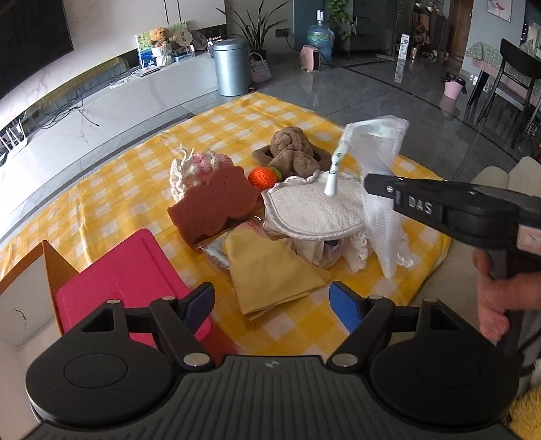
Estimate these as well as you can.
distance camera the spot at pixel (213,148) 18.3 inches.
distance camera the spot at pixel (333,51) 86.6 inches.
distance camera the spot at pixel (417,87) 71.3 inches.
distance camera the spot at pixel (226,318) 10.5 inches.
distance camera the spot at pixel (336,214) 9.8 inches.
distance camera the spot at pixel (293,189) 11.4 inches.
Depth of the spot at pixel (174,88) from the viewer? 55.9 inches.
